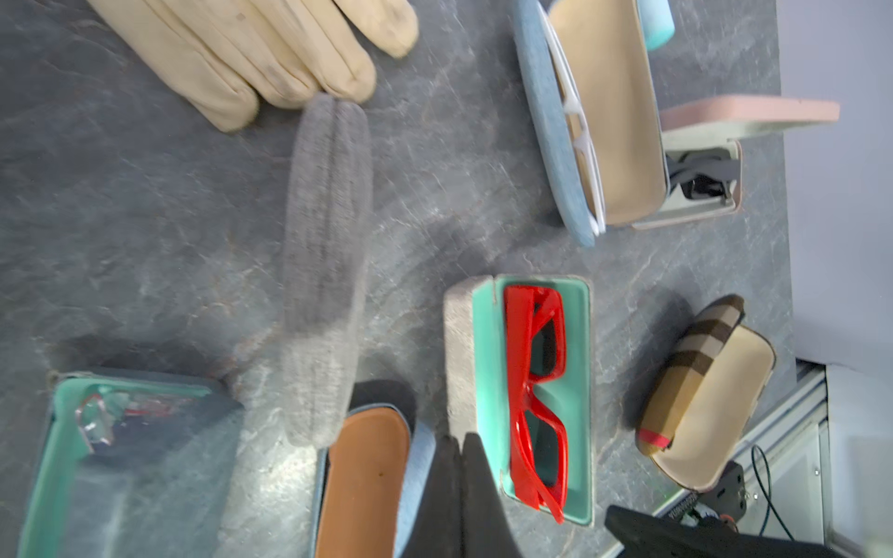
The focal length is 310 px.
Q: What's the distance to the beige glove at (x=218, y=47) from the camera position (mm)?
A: Roughly 155 millimeters.
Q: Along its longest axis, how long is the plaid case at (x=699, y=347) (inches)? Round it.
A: Maybe 6 inches.
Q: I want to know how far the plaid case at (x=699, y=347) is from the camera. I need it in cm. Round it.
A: Depth: 26 centimeters.
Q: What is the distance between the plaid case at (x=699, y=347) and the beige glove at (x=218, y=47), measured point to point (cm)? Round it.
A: It comes to 38 centimeters.
